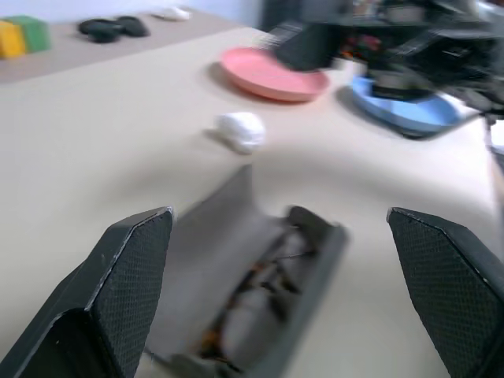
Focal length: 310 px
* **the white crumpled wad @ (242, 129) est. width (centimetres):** 6
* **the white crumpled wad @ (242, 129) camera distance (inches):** 14
